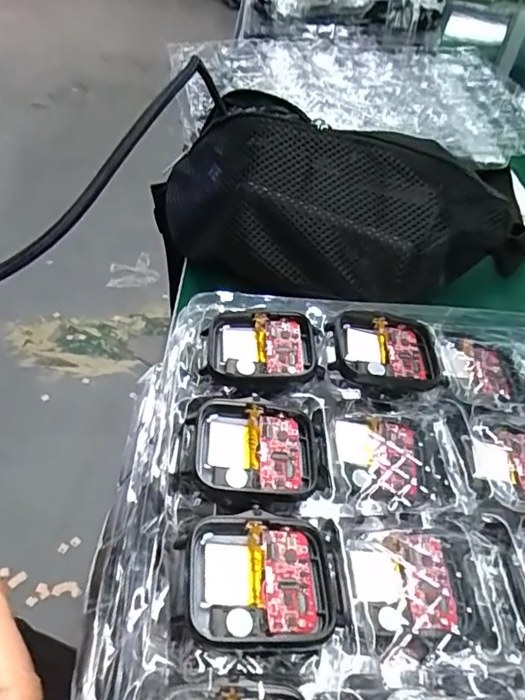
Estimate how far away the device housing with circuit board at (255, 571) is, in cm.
16.0
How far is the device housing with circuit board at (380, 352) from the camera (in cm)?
23.2
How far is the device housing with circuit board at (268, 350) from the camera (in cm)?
22.4
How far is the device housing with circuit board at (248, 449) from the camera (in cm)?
19.1
